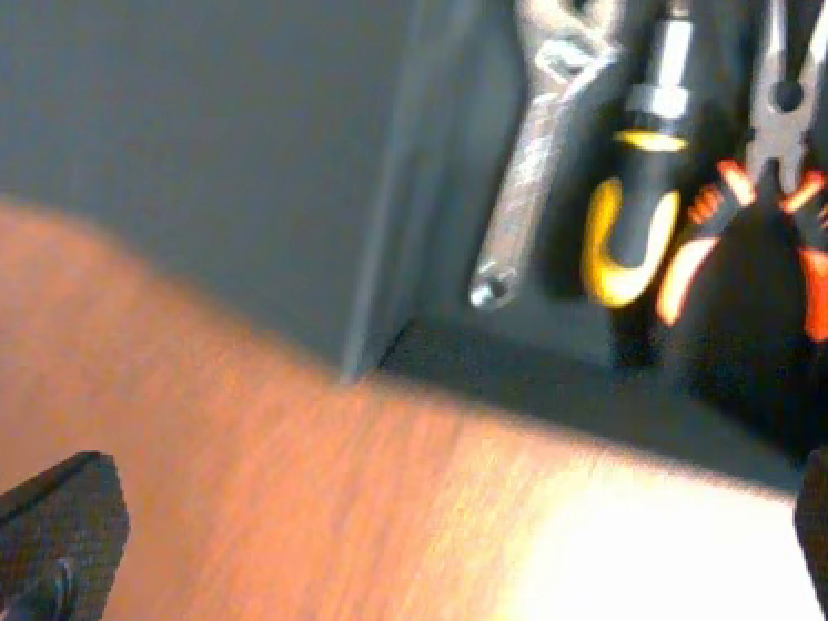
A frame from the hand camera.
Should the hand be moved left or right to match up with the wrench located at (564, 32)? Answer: I'd say right.
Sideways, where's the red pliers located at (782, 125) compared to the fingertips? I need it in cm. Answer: 11.8 cm to the right, more or less.
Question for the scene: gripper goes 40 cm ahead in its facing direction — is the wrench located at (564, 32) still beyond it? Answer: no
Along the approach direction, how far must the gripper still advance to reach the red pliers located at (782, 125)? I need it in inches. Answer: 7.3 in.
